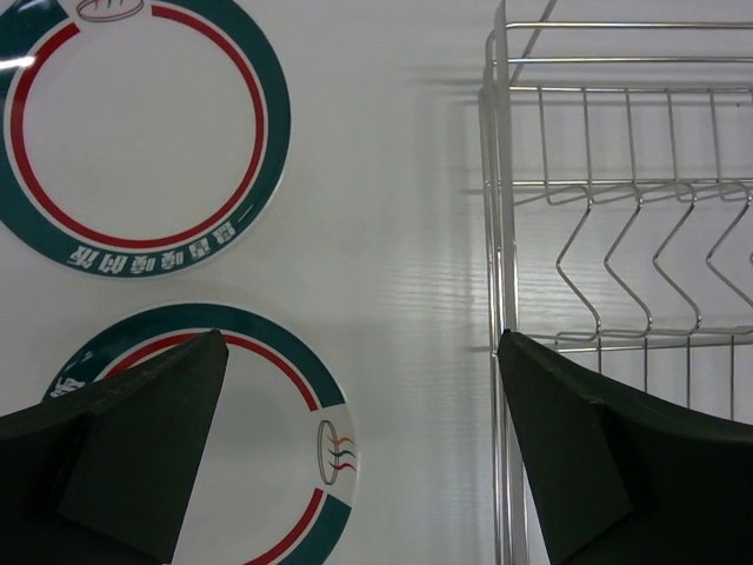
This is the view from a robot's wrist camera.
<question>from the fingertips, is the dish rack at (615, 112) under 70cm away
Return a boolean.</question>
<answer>true</answer>
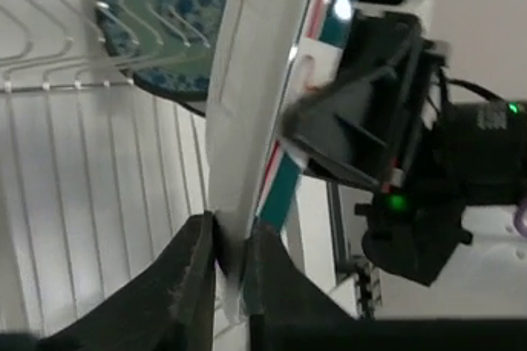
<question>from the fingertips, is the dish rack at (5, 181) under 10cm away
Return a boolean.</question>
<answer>false</answer>
